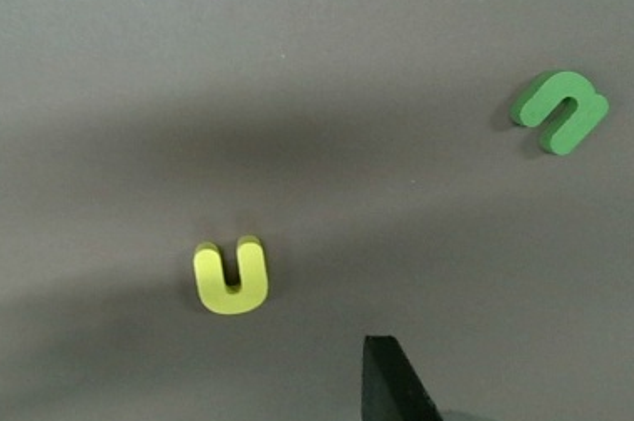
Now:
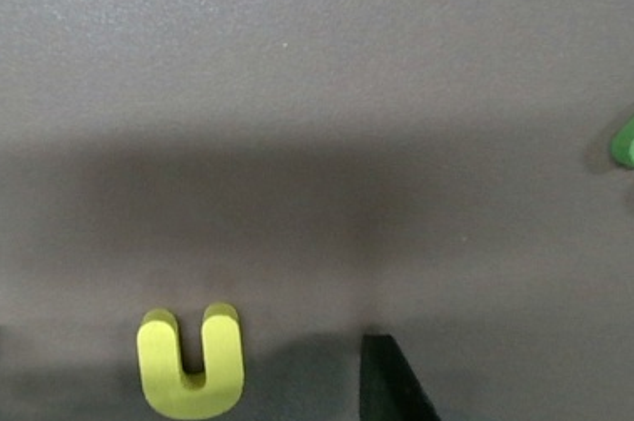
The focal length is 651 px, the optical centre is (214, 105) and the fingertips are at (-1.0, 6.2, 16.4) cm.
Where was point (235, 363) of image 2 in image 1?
[260, 274]
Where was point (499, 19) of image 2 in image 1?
[430, 28]
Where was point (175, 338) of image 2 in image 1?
[219, 260]
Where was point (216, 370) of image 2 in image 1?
[248, 279]
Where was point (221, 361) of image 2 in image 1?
[251, 273]
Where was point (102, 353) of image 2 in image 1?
[168, 274]
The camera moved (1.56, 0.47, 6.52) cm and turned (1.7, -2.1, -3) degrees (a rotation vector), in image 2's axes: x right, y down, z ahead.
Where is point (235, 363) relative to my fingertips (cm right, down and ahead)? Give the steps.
In image 1: (260, 274)
Lens distortion: small
With the camera's turn undone = (260, 274) rotated by (-1.7, 2.1, 3) degrees = (275, 298)
Shift in y = 298 - 363 = -65 px
Pixels from centre = 298 - 105 = 193 px
Depth = (focal length × move down - pixels from centre × move ahead) / shift = (651 × 0.47 - 193 × 6.52) / (-65) = (305.97 - 1258.36) / (-65) = -952.39 / (-65) = 14.7 cm
Right of the camera = (x - centre x) × depth / focal length = (235 - 214) × 14.7 / 651 = 0.5 cm
Down from the camera = (y - centre y) × depth / focal length = (363 - 105) × 14.7 / 651 = 5.8 cm
Offset = (right, down, depth) - fingertips = (0.5, 5.8, 14.7) - (-1.0, 6.2, 16.4) = (1.5, -0.4, -1.7) cm
Is that point where the fingertips would close? yes
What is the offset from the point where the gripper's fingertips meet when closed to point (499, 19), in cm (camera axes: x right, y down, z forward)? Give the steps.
In image 1: (430, 28)
Lens distortion: small
With the camera's turn undone = (430, 28) rotated by (-1.7, 2.1, 3) degrees = (459, 59)
Shift in x = 459 - 499 = -40 px
Pixels from centre = 459 - 214 = 245 px
Depth = (focal length × move right - pixels from centre × move ahead) / shift = (651 × 1.56 - 245 × 6.52) / (-40) = (1015.56 - 1597.4) / (-40) = -581.84 / (-40) = 14.5 cm
Right of the camera = (x - centre x) × depth / focal length = (499 - 214) × 14.5 / 651 = 6.3 cm
Down from the camera = (y - centre y) × depth / focal length = (19 - 105) × 14.5 / 651 = -1.9 cm
Offset = (right, down, depth) - fingertips = (6.3, -1.9, 14.5) - (-1.0, 6.2, 16.4) = (7.3, -8.1, -1.9) cm
Is that point where the fingertips would close? no
